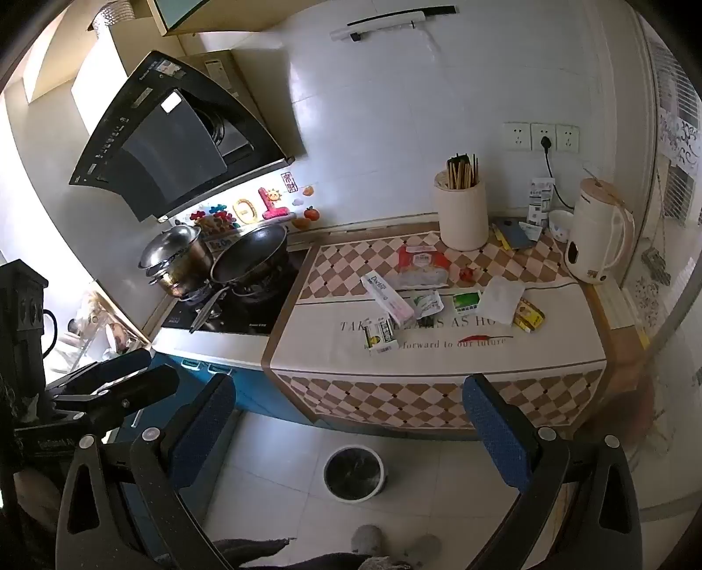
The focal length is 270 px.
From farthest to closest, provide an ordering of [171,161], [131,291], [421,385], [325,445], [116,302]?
1. [325,445]
2. [131,291]
3. [116,302]
4. [171,161]
5. [421,385]

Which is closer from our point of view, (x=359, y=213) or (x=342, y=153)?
(x=342, y=153)

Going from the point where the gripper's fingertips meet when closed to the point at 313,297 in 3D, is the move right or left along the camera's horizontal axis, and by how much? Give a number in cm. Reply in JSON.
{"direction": "left", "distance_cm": 10.8}

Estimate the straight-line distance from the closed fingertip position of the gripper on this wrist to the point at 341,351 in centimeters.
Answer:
51.8

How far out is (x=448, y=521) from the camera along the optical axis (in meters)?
0.786

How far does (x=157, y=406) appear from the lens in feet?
3.024

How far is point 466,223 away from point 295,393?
69.2cm

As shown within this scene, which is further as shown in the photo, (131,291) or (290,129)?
(131,291)

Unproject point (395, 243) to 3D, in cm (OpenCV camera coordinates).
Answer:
(15.1, -17.7, 86.7)

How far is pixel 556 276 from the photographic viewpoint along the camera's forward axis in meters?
0.559

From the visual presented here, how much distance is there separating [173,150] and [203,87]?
0.766 feet

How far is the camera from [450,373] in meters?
0.510

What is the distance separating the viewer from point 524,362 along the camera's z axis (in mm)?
460

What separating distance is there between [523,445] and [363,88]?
82.2 cm

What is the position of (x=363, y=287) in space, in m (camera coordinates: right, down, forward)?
(0.040, -0.027, 0.768)

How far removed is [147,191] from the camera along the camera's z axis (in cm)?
74.0

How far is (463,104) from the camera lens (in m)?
0.556

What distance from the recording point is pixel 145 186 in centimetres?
72.0

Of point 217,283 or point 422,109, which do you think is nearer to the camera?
point 422,109

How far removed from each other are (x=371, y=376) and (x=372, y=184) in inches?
23.64

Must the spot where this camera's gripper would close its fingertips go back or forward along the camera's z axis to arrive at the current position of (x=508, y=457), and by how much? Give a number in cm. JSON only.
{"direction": "back", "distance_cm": 6.0}

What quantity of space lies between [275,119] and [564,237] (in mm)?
959

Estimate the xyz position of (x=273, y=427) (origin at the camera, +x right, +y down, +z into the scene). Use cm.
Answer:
(-42.9, 73.6, 136.4)

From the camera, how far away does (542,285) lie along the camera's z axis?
1.837 ft

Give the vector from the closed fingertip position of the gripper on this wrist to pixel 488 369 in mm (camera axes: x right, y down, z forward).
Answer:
(279, 109, 354)

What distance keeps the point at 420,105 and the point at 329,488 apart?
131.2cm

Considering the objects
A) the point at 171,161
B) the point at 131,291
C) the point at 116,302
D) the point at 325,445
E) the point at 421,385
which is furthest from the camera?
the point at 325,445
